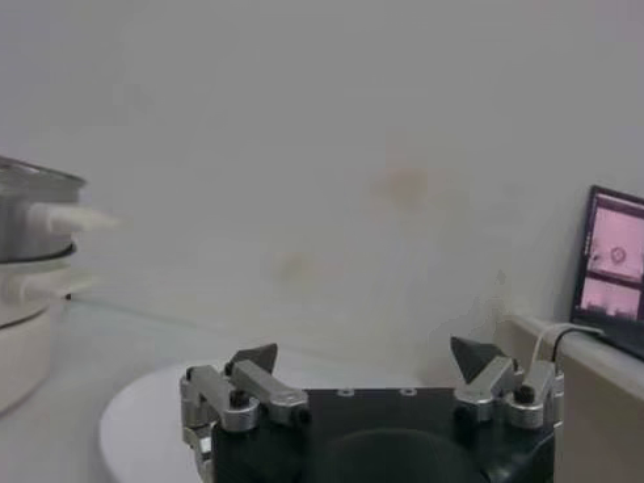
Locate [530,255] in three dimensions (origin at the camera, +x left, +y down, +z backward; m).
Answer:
(-0.387, 0.026, -0.778)

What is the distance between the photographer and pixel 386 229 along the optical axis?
2.499 ft

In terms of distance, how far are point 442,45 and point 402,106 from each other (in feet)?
0.42

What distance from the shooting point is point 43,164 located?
2.498 ft

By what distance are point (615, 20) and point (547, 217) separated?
378 millimetres

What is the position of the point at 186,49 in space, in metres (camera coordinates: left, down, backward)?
(0.226, -0.322, -0.742)

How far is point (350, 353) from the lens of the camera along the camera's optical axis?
0.78 meters

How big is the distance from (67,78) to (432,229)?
68.0 centimetres

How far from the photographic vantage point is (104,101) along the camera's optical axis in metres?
0.76

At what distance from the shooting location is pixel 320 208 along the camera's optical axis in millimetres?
754

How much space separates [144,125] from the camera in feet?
2.50

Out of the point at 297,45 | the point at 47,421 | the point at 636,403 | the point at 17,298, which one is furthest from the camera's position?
the point at 297,45

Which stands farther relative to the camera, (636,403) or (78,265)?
(78,265)

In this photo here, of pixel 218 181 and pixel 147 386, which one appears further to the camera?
pixel 218 181

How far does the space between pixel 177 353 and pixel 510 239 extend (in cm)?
59.6

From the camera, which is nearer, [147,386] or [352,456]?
[352,456]

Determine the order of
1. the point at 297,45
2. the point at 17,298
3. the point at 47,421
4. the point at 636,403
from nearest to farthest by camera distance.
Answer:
the point at 17,298 → the point at 47,421 → the point at 636,403 → the point at 297,45

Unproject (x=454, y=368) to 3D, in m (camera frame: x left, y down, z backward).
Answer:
(-0.247, 0.236, -0.787)

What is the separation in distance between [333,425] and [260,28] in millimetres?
725

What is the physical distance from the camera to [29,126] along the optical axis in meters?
0.76

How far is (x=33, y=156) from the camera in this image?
76.1 cm

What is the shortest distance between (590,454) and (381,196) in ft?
1.58

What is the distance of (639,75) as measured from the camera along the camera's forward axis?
0.77 m
